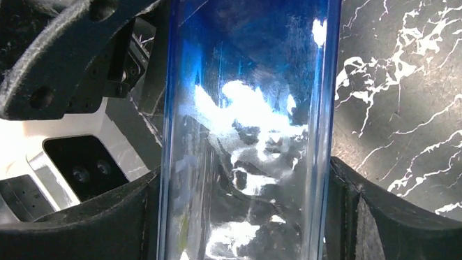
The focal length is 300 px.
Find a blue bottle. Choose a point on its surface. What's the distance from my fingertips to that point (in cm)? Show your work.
Where the fingertips would meet: at (251, 162), depth ≈ 14.9 cm
Blue bottle: at (253, 35), depth ≈ 11.2 cm
Ahead = object depth − fingertip depth = 11.2 − 14.9 = -3.7 cm
Right of the fingertips ≈ 0.3 cm
Down from the fingertips ≈ -5.1 cm
Distance = √(ahead² + right² + down²) = √((-3.7)² + 0.3² + (-5.1)²) = 6.3 cm
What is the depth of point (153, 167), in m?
0.48
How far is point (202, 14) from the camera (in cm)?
11.3
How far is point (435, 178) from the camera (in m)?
0.33
